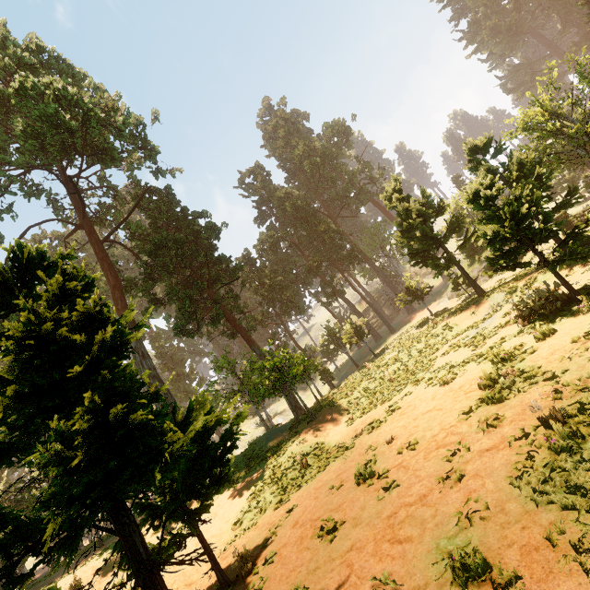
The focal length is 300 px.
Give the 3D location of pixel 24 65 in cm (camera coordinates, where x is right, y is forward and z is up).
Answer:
(-2390, 2606, 2024)

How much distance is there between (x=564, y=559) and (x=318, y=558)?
5253 millimetres

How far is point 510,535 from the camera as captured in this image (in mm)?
4551

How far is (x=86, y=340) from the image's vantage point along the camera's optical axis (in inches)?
153

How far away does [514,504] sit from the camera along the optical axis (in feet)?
16.4

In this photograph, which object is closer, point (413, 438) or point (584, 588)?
point (584, 588)

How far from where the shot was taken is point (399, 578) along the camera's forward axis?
5113mm

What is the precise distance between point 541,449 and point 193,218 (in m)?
31.5

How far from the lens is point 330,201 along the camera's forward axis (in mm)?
53688

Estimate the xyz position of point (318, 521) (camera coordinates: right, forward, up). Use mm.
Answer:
(687, 8625, -6617)

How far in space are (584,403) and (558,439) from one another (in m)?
1.34

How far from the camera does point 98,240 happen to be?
92.5 feet

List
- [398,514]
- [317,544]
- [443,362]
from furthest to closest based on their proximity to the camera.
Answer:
1. [443,362]
2. [317,544]
3. [398,514]

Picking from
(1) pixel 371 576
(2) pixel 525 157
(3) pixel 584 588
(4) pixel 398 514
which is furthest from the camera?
(2) pixel 525 157

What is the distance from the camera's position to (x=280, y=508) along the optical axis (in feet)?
37.9

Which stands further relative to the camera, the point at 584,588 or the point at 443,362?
the point at 443,362

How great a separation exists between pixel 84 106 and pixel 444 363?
102 feet

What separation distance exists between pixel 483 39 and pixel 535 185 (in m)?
80.5

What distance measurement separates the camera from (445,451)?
25.5ft

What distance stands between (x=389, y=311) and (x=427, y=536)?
5992 centimetres

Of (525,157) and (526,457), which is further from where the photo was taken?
(525,157)

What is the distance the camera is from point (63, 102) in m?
23.9

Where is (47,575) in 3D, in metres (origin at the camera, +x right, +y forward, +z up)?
(-16.23, 19.34, -18.41)
